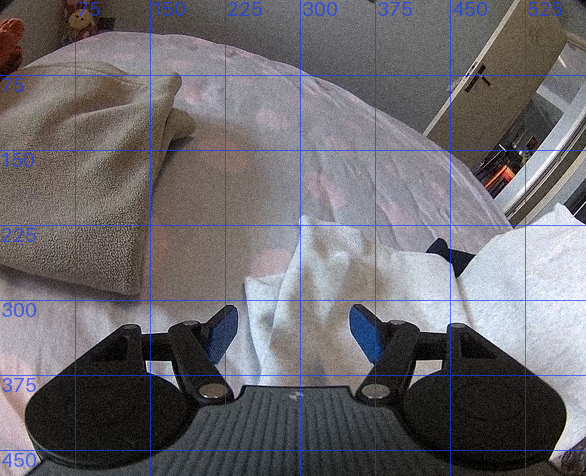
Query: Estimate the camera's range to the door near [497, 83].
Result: 134.5cm
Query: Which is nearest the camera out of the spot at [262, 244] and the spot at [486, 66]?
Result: The spot at [262, 244]
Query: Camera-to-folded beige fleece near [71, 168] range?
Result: 17.0cm
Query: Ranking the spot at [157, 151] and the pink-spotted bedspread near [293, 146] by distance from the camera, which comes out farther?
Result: The pink-spotted bedspread near [293, 146]
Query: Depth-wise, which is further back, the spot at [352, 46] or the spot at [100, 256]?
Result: The spot at [352, 46]
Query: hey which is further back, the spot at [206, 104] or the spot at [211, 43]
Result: The spot at [211, 43]
